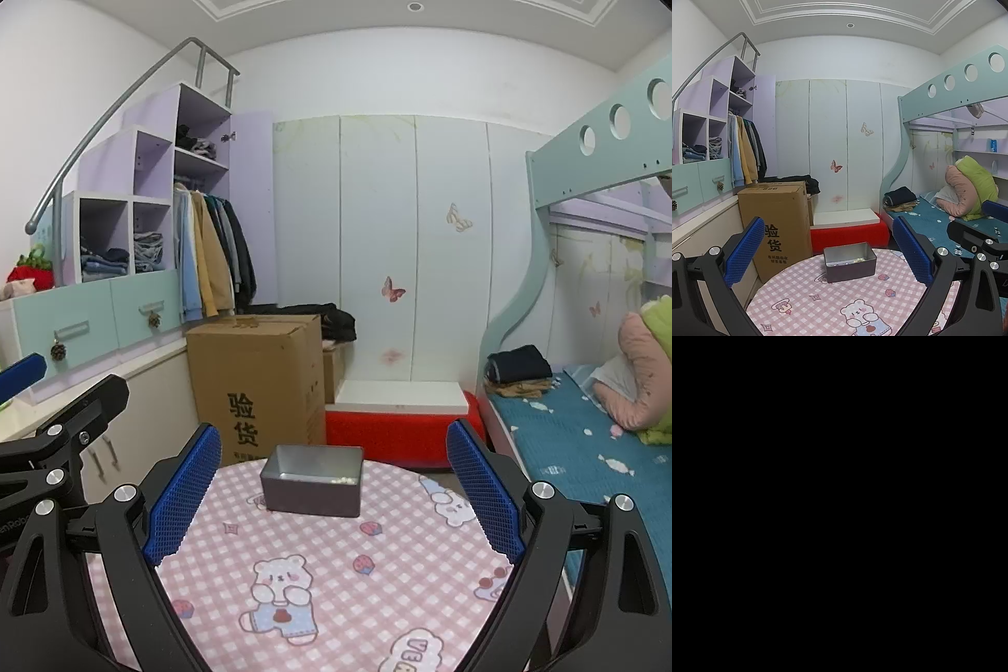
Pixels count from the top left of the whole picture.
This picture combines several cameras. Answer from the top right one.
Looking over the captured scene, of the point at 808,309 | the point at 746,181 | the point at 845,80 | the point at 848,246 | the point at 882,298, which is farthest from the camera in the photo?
the point at 845,80

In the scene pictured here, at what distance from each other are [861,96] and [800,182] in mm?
1148

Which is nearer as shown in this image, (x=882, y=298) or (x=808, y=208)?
(x=882, y=298)

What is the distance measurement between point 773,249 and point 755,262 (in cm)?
25.7

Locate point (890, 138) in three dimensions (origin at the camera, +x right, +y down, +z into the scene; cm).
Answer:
(56.9, -33.5, 172.8)

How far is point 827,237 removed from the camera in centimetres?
137.2

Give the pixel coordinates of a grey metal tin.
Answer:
(850, 261)

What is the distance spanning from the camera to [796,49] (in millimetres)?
1493

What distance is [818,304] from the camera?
0.928 ft

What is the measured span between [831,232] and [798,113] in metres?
1.23

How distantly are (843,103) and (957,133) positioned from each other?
1.63m

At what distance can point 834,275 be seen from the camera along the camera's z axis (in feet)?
1.19

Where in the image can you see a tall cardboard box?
(778, 227)

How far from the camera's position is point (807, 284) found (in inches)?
14.03

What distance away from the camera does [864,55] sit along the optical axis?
160.3 centimetres

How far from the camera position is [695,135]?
70.3 cm

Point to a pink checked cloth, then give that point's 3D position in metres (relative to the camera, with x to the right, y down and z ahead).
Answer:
(819, 297), at (-0.047, 0.330, 0.307)

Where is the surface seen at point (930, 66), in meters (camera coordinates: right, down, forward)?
(1.340, -1.492, 1.710)

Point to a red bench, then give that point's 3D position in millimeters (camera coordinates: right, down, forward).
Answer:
(850, 232), at (100, 600, 1397)

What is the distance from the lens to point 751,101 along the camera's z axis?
1401 millimetres

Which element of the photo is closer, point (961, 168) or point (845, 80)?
point (961, 168)
